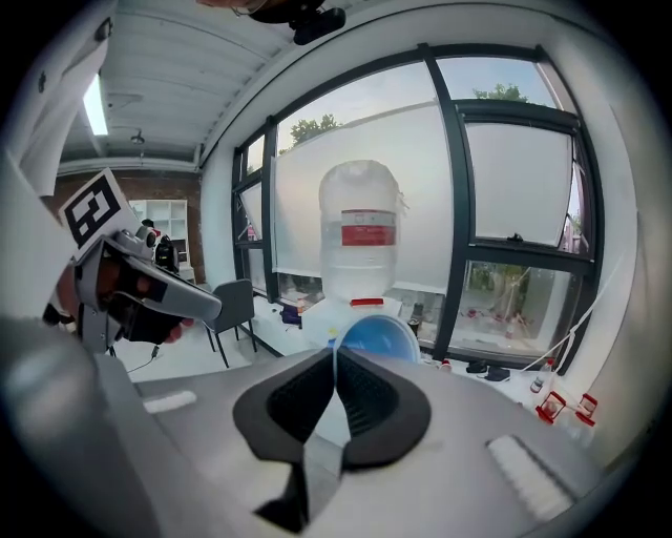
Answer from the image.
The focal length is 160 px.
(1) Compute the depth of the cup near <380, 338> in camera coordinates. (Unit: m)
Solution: 0.123
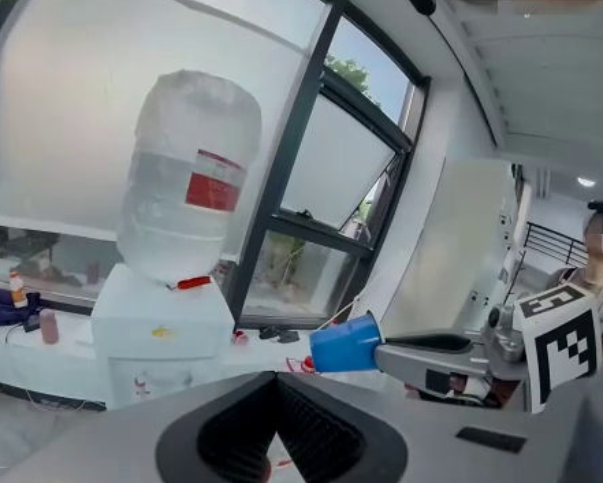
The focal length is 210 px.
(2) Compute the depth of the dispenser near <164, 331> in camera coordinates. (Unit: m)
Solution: 0.326
